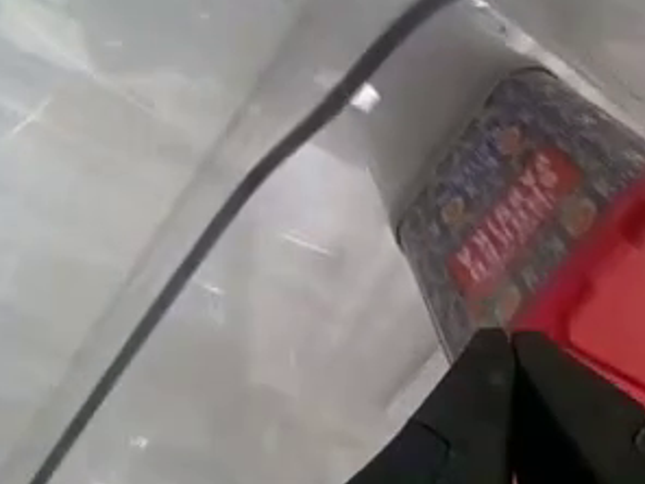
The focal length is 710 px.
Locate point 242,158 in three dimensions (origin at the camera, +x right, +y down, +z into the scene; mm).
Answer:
(-20, -22, 193)

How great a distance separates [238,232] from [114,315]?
1.68 inches

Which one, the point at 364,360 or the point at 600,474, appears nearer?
the point at 600,474

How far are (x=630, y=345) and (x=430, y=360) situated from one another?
4.24 inches

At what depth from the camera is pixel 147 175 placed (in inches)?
7.61

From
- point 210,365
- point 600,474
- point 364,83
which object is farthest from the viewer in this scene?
point 210,365

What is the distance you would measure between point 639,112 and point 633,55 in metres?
0.017

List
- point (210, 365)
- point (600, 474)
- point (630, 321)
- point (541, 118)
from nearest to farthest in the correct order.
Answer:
1. point (600, 474)
2. point (630, 321)
3. point (541, 118)
4. point (210, 365)

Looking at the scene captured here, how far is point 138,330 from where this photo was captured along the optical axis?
214 mm

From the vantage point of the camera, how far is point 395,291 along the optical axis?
216mm

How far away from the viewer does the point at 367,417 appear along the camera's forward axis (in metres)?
0.238

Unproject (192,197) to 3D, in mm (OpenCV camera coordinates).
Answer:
(-33, -12, 197)

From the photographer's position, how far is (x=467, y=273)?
157 mm

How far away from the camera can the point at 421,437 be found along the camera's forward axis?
0.070 meters

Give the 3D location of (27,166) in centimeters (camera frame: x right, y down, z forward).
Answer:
(-7.2, -1.9, 19.0)

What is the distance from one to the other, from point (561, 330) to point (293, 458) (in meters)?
0.140

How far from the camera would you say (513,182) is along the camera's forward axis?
15.8cm

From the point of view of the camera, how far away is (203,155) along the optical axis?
7.55 inches

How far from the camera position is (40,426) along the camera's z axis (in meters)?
0.226

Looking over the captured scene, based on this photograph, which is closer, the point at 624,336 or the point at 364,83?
the point at 624,336

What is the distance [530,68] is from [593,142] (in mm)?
52

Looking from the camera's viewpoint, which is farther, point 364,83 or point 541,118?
point 364,83

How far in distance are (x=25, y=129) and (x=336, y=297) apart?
9.2 cm
